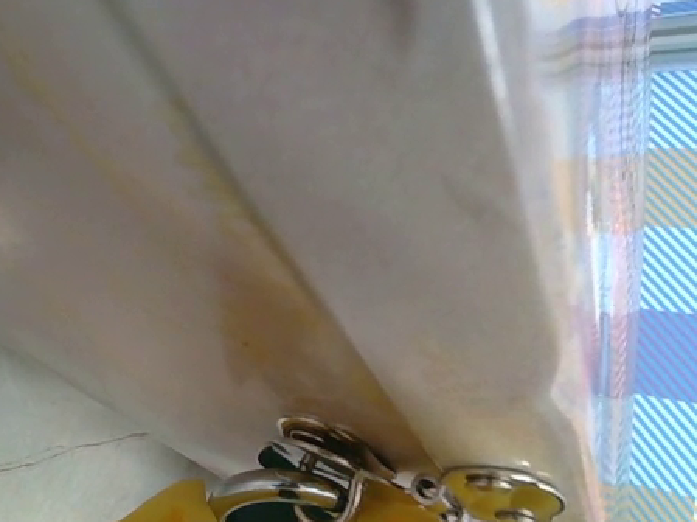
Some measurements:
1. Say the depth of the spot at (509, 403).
71 millimeters
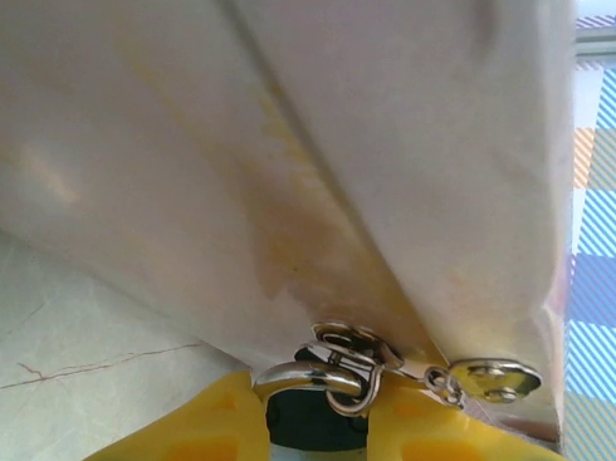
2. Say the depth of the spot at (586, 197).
651 millimeters
